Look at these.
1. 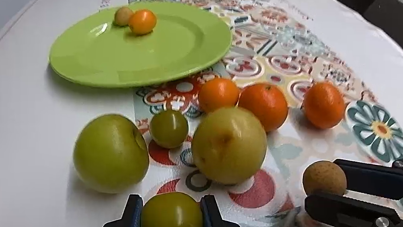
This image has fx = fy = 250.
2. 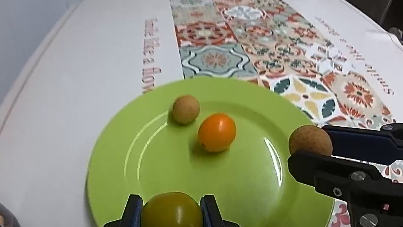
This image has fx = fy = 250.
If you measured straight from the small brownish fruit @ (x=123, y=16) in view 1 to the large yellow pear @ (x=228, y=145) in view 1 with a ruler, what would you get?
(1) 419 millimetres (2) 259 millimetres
2

